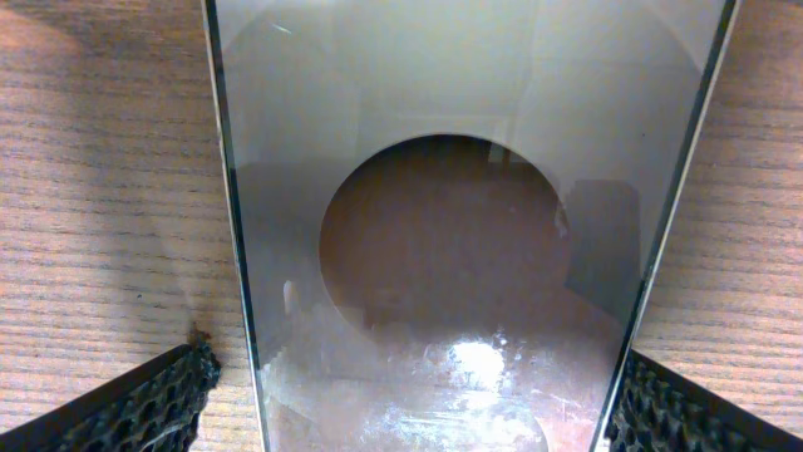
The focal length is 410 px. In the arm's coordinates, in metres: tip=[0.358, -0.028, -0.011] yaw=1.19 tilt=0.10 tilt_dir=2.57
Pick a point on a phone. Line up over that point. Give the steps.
Phone: pixel (458, 136)
Going straight down, the gripper lands at: (400, 370)
Error right in the picture ~ 0.010 m
Error up in the picture ~ 0.056 m
Picture right, in the arm's axes = (cos(yaw), sin(yaw)) = (cos(1.19), sin(1.19)) = (0.372, 0.928)
Picture up, in the arm's axes = (-sin(yaw), cos(yaw)) = (-0.928, 0.372)
Move = error right * picture right + error up * picture up = 0.010 * (0.372, 0.928) + 0.056 * (-0.928, 0.372) = (-0.048, 0.030) m
Goal = tip + move = (0.358, -0.028) + (-0.048, 0.030) = (0.310, 0.002) m
Length of the move = sqrt((-0.048)**2 + 0.030**2) = 0.057 m
Lined up to begin with (within 0.02 m)? 0.057 >= 0.02, so no
